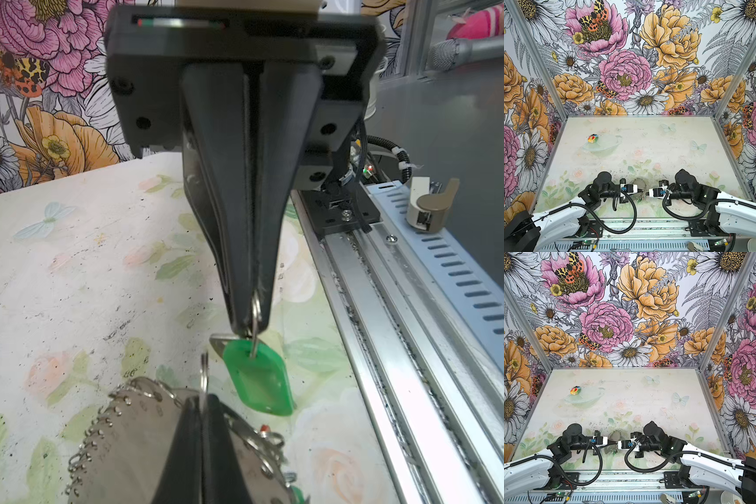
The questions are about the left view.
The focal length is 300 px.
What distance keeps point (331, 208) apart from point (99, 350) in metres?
0.298

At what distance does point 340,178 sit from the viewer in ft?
1.297

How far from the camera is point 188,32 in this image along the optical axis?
0.310 ft

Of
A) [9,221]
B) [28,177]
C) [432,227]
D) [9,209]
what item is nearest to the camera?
[432,227]

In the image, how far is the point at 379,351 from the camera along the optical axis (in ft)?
0.835

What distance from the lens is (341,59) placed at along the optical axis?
0.378 ft

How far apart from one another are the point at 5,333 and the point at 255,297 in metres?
0.375

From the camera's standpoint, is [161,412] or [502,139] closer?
[161,412]

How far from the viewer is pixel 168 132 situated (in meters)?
0.124

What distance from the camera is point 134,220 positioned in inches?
17.16

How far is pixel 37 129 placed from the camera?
610mm

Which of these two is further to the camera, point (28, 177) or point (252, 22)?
point (28, 177)

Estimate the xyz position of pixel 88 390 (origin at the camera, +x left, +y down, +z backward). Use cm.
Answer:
(15.0, 11.9, -25.2)

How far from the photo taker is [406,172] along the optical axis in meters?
0.405

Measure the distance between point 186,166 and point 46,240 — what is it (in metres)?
0.439

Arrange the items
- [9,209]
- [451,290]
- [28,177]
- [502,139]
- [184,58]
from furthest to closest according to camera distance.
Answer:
[28,177], [9,209], [502,139], [451,290], [184,58]

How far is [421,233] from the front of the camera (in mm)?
335

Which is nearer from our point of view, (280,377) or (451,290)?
(280,377)

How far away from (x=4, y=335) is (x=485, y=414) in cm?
44.8

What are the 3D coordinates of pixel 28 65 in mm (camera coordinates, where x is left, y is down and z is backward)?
(458, -360, -534)

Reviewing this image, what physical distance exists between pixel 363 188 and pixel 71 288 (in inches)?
15.26

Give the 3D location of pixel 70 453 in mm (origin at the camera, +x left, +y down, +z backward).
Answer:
(144, 150, -217)

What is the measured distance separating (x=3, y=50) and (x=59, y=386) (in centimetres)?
64.3
